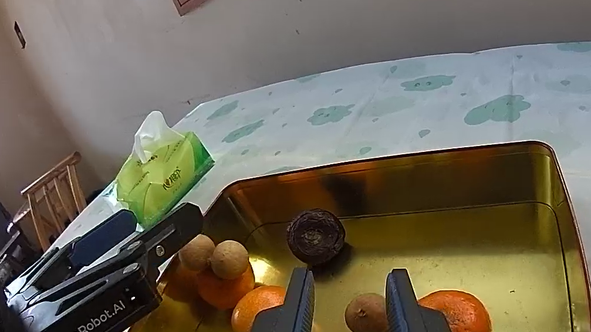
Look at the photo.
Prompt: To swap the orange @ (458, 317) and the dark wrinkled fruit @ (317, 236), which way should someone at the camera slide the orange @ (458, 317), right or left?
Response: left

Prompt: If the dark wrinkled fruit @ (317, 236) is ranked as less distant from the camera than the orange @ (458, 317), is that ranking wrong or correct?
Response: wrong

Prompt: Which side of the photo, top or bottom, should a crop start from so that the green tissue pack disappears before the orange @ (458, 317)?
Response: top

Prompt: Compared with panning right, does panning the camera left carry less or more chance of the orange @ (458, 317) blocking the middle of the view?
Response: less

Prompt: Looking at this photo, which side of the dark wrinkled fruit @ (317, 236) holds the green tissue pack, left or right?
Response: left

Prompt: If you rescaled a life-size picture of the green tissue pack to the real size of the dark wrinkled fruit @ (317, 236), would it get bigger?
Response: no

